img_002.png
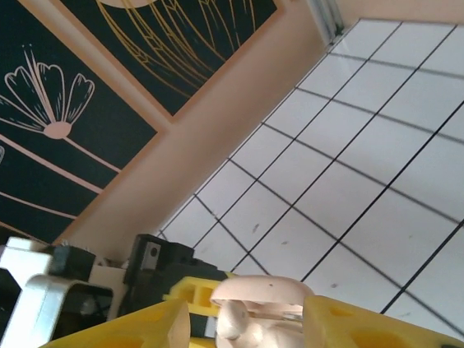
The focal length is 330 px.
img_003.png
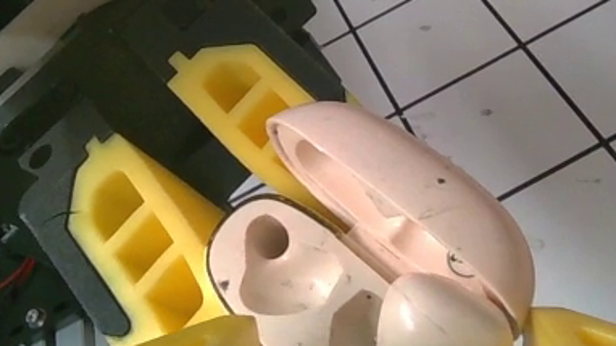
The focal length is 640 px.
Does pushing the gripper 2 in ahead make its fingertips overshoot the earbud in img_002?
yes
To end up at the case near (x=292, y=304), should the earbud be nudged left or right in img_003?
left
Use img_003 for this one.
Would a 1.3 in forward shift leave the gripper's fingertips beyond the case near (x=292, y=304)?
yes
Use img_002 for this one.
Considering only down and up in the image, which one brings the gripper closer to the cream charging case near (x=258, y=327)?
down
